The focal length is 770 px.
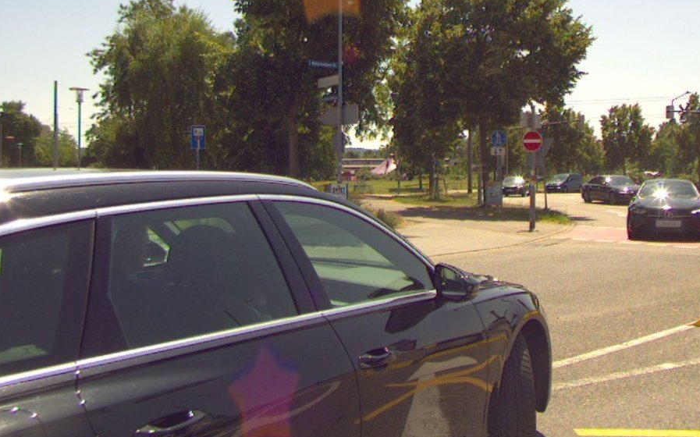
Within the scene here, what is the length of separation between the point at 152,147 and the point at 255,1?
78.2 feet

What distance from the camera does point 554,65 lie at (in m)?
31.1

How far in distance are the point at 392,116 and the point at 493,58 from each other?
21731mm

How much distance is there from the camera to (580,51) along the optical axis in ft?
101

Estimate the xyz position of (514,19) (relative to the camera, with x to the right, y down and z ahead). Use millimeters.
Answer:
(6425, -7517, 29823)

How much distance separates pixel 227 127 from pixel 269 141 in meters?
2.66

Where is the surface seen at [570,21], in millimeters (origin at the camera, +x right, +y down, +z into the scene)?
(9453, -8157, 32834)

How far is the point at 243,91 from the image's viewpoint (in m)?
22.8

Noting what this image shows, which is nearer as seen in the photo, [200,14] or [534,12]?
[534,12]

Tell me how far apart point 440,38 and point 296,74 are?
9926mm

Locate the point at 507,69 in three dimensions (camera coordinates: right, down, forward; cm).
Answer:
(625, -572, 3037)

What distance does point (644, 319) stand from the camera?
25.5 ft

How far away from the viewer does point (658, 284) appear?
33.4 feet

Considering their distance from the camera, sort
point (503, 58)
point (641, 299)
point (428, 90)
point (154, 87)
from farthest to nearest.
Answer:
point (154, 87)
point (428, 90)
point (503, 58)
point (641, 299)

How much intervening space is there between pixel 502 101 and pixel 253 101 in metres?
11.2

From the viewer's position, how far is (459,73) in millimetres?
29690

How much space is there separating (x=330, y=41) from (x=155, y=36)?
69.2 ft

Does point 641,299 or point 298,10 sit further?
point 298,10

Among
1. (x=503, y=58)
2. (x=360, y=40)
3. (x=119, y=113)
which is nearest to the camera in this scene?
(x=360, y=40)

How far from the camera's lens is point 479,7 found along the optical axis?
30.5 m

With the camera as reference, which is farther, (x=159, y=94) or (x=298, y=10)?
(x=159, y=94)

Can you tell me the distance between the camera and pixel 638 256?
13.7 m

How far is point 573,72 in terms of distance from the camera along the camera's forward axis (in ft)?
101
